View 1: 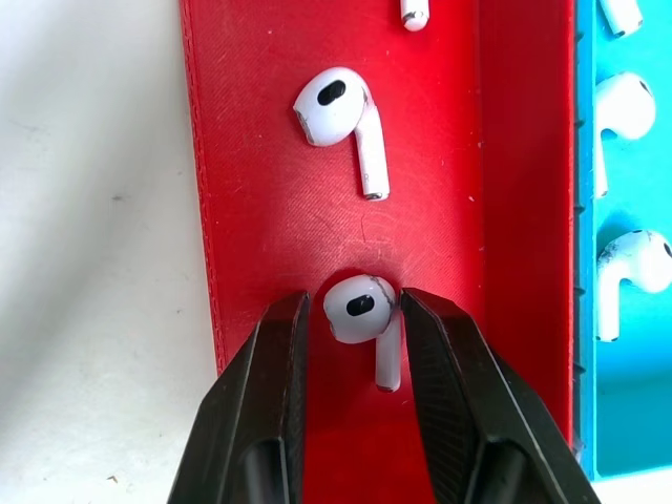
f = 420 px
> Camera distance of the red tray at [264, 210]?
roughly 10.5 cm
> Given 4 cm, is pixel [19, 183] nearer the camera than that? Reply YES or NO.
NO
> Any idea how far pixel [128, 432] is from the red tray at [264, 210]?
roughly 7.0 cm
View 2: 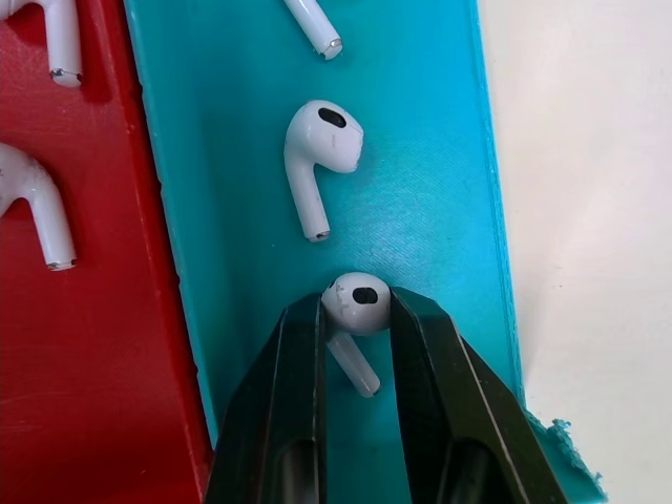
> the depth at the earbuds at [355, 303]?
roughly 8.9 cm
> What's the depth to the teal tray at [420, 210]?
roughly 10.5 cm
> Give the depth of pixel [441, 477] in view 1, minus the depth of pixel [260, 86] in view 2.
-2.6 cm
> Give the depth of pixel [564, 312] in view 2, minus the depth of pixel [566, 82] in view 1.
3.3 cm
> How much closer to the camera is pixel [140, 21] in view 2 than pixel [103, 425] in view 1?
3.8 cm
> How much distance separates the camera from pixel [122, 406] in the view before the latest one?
roughly 10.9 cm
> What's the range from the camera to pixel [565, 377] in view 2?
roughly 11.9 cm
